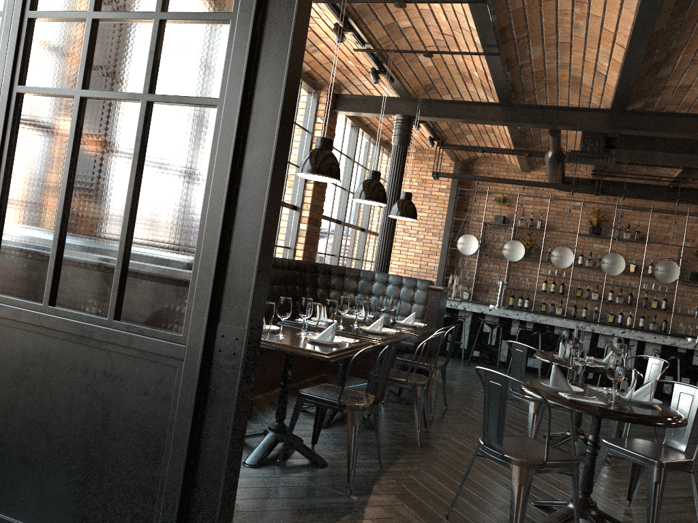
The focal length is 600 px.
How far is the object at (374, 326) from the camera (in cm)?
485.8
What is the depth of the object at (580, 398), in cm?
316.4
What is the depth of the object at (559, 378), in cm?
337.7
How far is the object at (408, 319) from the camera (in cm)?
590.7
